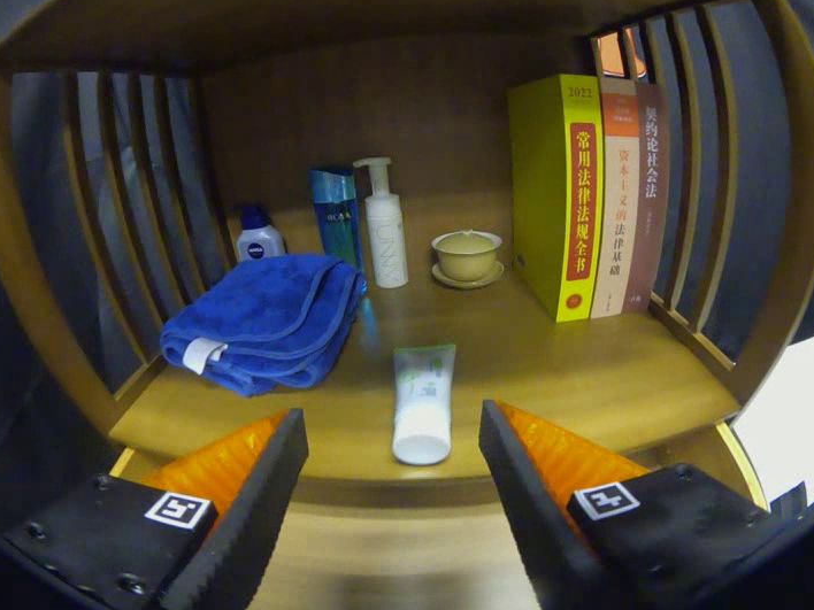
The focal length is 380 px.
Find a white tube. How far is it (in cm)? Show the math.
Position in the image: (423, 403)
Edge pixels: (395, 404), (451, 405)
Size in the image = sqrt((451 - 395)**2 + (405 - 404)**2) = 56 px
Physical size ~ 3.7 cm
Depth = focal length * physical size / size in the image = 380 * 3.7 / 56 = 25.1 cm
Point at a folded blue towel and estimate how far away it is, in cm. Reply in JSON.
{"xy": [266, 322], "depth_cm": 31.0}
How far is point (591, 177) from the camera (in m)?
0.285
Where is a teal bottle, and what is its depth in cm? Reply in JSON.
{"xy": [337, 216], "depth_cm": 42.5}
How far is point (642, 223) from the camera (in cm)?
29.8
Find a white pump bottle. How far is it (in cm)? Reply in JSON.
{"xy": [385, 224], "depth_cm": 44.5}
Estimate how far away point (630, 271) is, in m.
0.322
